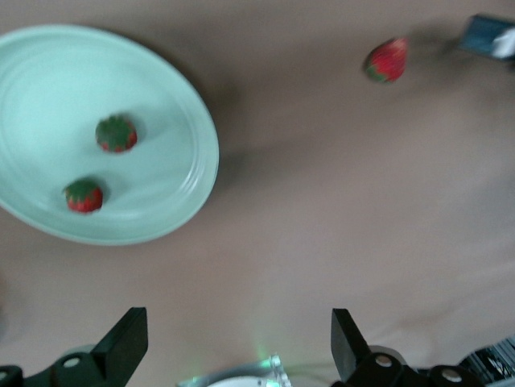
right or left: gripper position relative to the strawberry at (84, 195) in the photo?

right

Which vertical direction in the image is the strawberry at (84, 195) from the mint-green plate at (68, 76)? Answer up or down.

down

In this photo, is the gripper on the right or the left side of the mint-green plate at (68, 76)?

right

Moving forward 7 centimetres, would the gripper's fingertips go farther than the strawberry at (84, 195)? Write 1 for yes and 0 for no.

0

